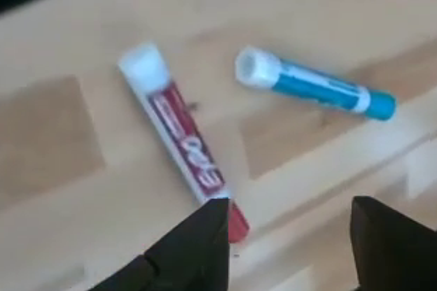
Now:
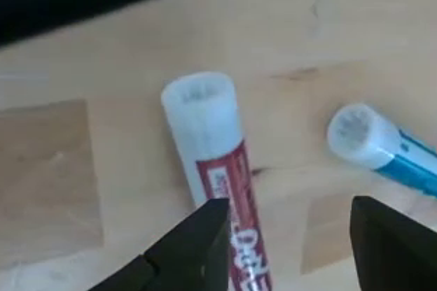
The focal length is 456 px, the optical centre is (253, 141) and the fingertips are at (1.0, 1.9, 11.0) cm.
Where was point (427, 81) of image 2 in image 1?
[299, 25]
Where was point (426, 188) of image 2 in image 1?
[317, 96]
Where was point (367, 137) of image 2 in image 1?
[255, 66]
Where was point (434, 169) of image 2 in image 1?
[317, 82]
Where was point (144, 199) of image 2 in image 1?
[125, 133]
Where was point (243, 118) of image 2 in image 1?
[169, 67]
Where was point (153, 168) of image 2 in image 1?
[125, 111]
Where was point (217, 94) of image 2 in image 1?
[145, 54]
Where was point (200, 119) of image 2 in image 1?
[141, 69]
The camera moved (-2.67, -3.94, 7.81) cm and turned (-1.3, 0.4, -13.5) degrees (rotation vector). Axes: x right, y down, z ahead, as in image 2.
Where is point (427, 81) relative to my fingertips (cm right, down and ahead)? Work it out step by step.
Same point in image 1: (299, 25)
Lens distortion: small
With the camera's turn undone = (299, 25) rotated by (1.3, -0.4, 13.5) degrees = (323, 28)
Parallax in x = 323 − 427 = -104 px
Pixels from centre = 323 − 253 = 70 px
Depth = (focal length × move right − pixels from centre × move ahead) / parallax = (456 × (-2.67) − 70 × 7.81) / (-104) = (-1217.52 − 546.7) / (-104) = -1764.22 / (-104) = 17.0 cm
Right of the camera = (x − centre x) × depth / focal length = (427 − 253) × 17.0 / 456 = 6.5 cm
Down from the camera = (y − centre y) × depth / focal length = (81 − 141) × 17.0 / 456 = -2.2 cm
Offset = (right, down, depth) − fingertips = (6.5, -2.2, 17.0) − (1.0, 1.9, 11.0) = (5.5, -4.1, 6.0) cm
If I closed now, would that point be between the fingertips? no
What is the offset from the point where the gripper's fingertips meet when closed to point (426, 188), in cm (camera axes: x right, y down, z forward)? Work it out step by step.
Same point in image 1: (317, 96)
Lens distortion: small
With the camera's turn undone = (317, 96) rotated by (1.3, -0.4, 13.5) degrees = (324, 102)
Parallax in x = 324 − 426 = -102 px
Pixels from centre = 324 − 253 = 71 px
Depth = (focal length × move right − pixels from centre × move ahead) / parallax = (456 × (-2.67) − 71 × 7.81) / (-102) = (-1217.52 − 554.51) / (-102) = -1772.03 / (-102) = 17.4 cm
Right of the camera = (x − centre x) × depth / focal length = (426 − 253) × 17.4 / 456 = 6.6 cm
Down from the camera = (y − centre y) × depth / focal length = (188 − 141) × 17.4 / 456 = 1.8 cm
Offset = (right, down, depth) − fingertips = (6.6, 1.8, 17.4) − (1.0, 1.9, 11.0) = (5.6, -0.1, 6.4) cm
If I closed now, would that point be between the fingertips? no
